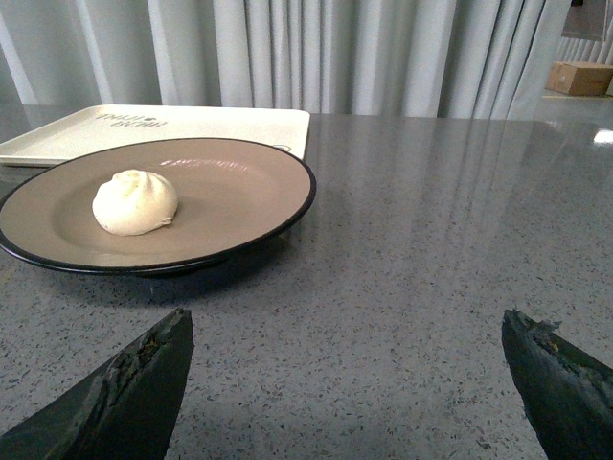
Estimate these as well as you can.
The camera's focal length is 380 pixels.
- what is distance between pixel (402, 341) and the off-white tray located at (115, 128)
[cm]
- about 56.6 centimetres
- depth of pixel (402, 341)
[cm]
- about 22.2 centimetres
- I want the one farther from the camera, the cream-white pleated bun located at (134, 202) or the off-white tray located at (115, 128).
- the off-white tray
- For this image, determine the depth of pixel (264, 302). [cm]
- about 24.9 centimetres
- Tell me the distance between the camera and pixel (109, 354). [cm]
- about 21.1 centimetres
- What is the depth value of pixel (89, 148) (cm)?
- about 51.7 centimetres
- Let me know the depth of pixel (47, 122). [cm]
- about 63.6 centimetres
- Figure out whether pixel (567, 172) or pixel (148, 196) is nearer the camera.
- pixel (148, 196)
